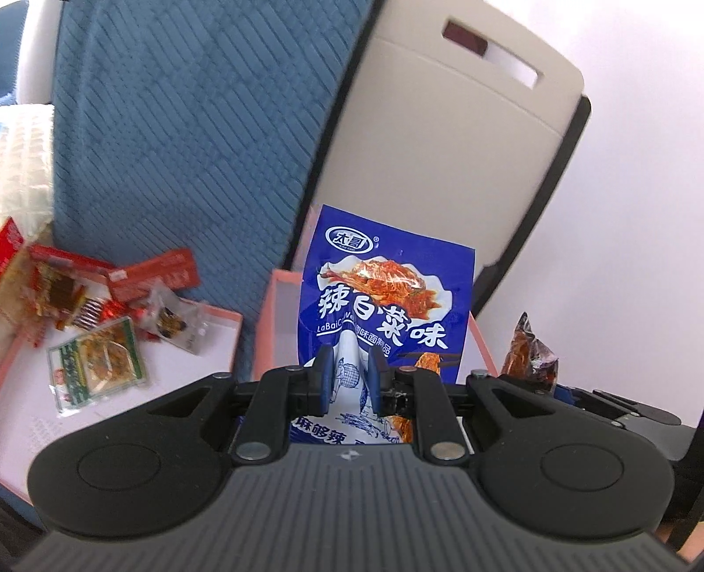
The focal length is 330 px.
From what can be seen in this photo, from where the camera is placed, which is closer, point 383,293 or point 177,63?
point 383,293

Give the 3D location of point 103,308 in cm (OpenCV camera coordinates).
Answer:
(-35.9, 4.2, 37.8)

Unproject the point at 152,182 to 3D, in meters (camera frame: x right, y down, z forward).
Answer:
(-0.236, -0.113, 0.329)

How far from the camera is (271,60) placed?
0.857ft

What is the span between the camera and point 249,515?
4.2 centimetres

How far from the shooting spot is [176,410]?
7.6 centimetres

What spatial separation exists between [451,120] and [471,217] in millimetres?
140

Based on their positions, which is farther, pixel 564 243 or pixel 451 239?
pixel 564 243

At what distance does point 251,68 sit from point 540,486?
0.352 m

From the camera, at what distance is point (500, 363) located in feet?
2.290

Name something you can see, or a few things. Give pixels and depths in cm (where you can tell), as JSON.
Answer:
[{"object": "white quilted bedcover", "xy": [22, 167]}, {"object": "blue snack bag", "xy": [387, 299], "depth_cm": 18.9}, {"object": "pink-rimmed white box", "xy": [282, 308]}, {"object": "blue quilted cushion", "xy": [189, 132], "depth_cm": 30.0}]

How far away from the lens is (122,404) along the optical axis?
316mm

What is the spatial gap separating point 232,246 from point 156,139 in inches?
6.40

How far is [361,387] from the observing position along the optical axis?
141 mm

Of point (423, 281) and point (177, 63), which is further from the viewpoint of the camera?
point (177, 63)

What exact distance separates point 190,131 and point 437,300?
0.980 ft

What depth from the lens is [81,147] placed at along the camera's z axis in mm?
281

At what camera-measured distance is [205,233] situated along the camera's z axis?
0.383m
